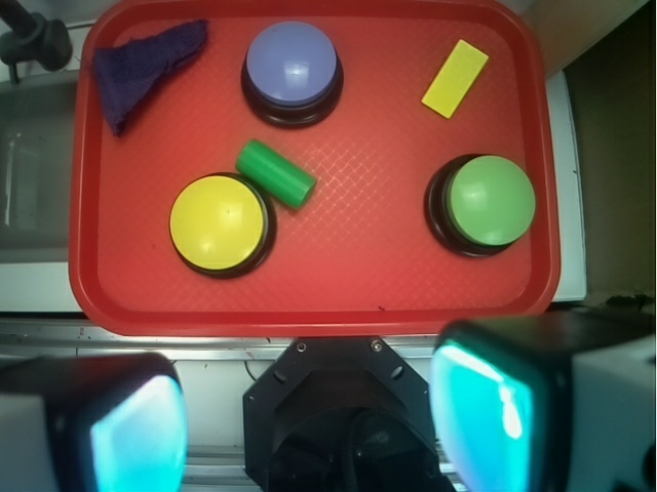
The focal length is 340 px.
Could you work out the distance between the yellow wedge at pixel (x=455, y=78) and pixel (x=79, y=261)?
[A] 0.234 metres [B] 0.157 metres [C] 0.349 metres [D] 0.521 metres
C
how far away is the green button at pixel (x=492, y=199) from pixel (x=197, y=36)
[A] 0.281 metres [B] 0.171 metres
A
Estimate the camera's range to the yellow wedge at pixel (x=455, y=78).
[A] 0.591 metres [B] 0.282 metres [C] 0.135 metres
B
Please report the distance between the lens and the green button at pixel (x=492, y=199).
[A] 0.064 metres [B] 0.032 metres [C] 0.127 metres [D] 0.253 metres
D
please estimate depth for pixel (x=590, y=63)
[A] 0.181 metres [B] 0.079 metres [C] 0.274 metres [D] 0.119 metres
C
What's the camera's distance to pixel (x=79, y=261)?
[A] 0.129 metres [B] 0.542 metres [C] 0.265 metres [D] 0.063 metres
C
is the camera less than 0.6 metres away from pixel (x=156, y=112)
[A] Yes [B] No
A
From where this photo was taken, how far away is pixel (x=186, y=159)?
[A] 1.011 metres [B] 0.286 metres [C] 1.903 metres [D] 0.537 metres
B
